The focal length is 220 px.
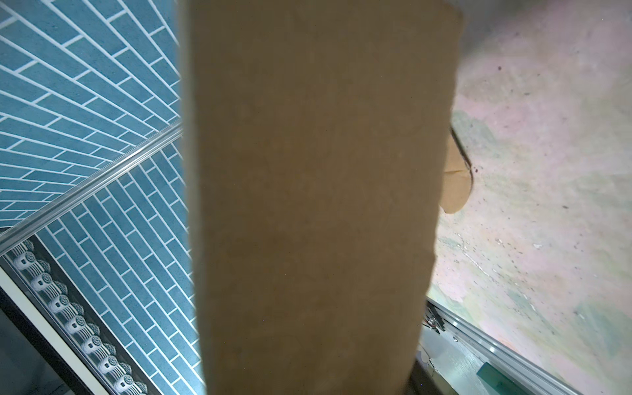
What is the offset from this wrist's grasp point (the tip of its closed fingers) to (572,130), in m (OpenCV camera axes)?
(0.127, -0.087, 0.017)

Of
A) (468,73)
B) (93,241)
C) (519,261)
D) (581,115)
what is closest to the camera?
(581,115)

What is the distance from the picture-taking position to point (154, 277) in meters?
0.75

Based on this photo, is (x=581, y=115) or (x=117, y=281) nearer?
(x=581, y=115)

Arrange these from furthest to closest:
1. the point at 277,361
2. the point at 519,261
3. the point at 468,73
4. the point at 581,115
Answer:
the point at 519,261 → the point at 468,73 → the point at 581,115 → the point at 277,361

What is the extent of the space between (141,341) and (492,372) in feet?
3.22

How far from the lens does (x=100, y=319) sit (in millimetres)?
731

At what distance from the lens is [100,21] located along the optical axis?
383 millimetres

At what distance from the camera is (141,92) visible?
1.822ft

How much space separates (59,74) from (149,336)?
0.73 metres

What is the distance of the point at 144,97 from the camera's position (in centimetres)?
57.1

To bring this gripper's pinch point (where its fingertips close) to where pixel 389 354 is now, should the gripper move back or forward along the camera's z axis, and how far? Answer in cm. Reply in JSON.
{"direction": "back", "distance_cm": 2.6}

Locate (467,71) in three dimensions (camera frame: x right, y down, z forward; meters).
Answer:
(0.091, -0.078, 0.138)

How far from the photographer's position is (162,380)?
29.88 inches

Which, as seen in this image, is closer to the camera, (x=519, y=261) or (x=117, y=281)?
(x=519, y=261)

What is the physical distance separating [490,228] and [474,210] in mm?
19

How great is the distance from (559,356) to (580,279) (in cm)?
12.7

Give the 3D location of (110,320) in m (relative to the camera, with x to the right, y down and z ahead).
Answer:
(-0.699, 0.350, 0.735)

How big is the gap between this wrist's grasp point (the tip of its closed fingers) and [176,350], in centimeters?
93.2

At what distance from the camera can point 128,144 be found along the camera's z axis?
0.68 m

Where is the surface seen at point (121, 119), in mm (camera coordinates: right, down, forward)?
(-527, -215, 587)

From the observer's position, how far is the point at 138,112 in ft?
1.98

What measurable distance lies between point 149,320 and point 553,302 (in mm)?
1003

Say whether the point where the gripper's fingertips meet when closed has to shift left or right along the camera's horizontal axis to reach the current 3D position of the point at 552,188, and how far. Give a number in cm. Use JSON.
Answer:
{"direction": "right", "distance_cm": 14.2}

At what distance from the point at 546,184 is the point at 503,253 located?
0.09 meters

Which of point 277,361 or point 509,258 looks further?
point 509,258

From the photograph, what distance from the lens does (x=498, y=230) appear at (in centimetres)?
19.3
